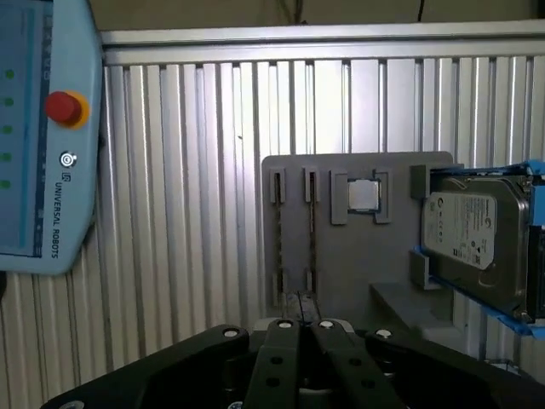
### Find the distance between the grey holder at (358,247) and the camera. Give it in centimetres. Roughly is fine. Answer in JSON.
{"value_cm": 37}

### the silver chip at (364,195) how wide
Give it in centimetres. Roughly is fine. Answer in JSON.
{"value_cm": 3}

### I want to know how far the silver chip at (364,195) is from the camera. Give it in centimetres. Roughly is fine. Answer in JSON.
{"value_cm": 35}

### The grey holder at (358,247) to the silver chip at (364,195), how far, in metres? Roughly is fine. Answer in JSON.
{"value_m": 0.06}

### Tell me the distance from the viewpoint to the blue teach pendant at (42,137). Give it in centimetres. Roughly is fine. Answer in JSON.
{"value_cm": 34}

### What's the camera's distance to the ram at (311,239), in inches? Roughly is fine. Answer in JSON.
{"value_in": 14}

